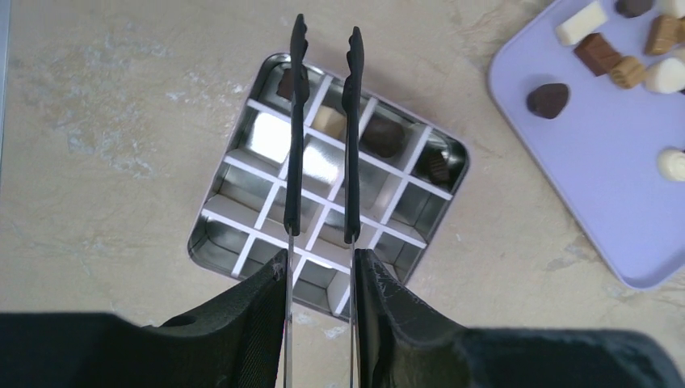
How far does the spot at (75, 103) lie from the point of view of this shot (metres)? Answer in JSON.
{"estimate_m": 0.29}

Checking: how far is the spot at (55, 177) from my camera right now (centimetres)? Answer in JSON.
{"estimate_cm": 31}

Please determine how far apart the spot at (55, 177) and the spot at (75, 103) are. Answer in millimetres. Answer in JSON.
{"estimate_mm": 70}

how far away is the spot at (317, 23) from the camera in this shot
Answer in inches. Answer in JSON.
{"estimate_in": 12}

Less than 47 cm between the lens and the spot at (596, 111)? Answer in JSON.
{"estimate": true}

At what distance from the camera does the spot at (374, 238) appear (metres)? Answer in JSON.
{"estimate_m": 0.29}

